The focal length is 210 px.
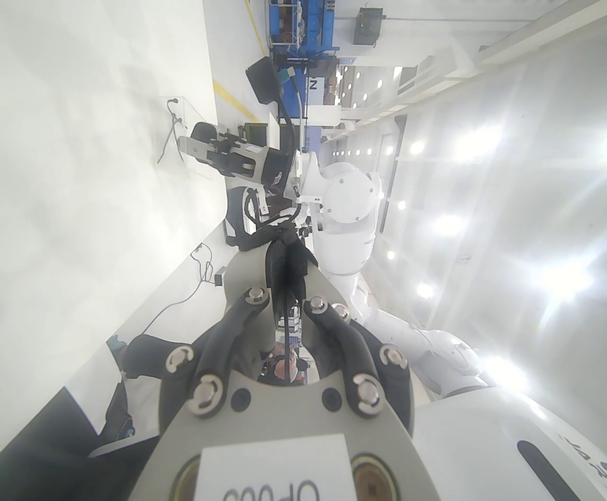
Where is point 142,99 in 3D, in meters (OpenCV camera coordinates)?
(-0.185, -0.184, 0.261)

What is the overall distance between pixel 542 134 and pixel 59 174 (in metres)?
5.568

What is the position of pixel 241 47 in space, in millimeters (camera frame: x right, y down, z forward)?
(-641, -2560, 2690)

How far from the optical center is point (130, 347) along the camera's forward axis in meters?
0.859

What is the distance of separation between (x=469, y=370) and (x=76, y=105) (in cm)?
73.2

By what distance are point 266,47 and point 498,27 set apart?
4345mm

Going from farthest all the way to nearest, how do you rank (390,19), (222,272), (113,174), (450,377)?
(390,19), (222,272), (450,377), (113,174)

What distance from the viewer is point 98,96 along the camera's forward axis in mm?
203

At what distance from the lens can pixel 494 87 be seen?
391.1 cm

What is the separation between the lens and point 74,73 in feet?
0.595

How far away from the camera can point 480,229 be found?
4.082 m

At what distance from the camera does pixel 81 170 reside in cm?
19.0

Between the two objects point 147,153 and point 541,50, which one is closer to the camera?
point 147,153

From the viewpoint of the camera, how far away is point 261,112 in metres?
3.883

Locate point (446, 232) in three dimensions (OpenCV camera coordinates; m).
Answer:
(3.332, -0.360, 4.558)

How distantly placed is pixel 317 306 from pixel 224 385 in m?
0.046

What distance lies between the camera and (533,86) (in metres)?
3.521

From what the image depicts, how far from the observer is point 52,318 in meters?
0.169

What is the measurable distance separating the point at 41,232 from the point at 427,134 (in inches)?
253.52

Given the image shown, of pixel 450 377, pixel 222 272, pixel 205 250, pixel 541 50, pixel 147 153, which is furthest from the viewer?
pixel 541 50

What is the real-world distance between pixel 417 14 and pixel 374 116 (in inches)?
79.17

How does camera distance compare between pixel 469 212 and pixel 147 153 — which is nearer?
pixel 147 153

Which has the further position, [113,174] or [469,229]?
[469,229]
